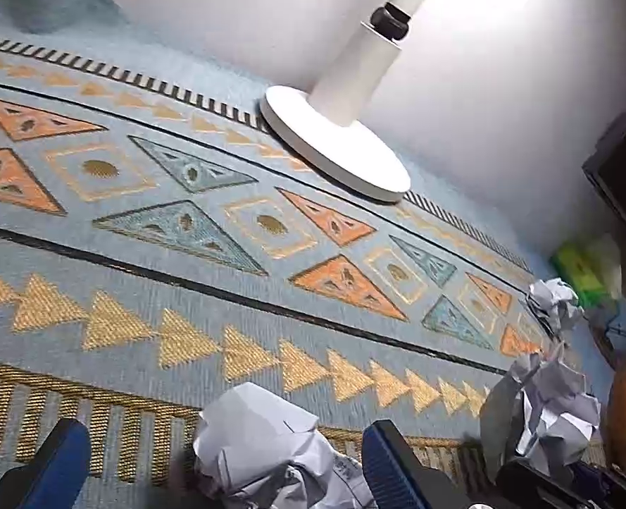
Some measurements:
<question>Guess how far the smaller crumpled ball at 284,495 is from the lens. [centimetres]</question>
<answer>9.8</answer>
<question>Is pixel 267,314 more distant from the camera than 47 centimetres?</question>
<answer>No</answer>
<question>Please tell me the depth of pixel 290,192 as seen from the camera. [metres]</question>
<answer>0.287</answer>
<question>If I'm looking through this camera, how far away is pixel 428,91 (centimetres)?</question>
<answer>47.7</answer>
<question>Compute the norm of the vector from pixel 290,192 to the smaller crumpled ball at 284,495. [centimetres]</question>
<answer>21.5</answer>
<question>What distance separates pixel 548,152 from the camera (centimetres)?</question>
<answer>56.6</answer>
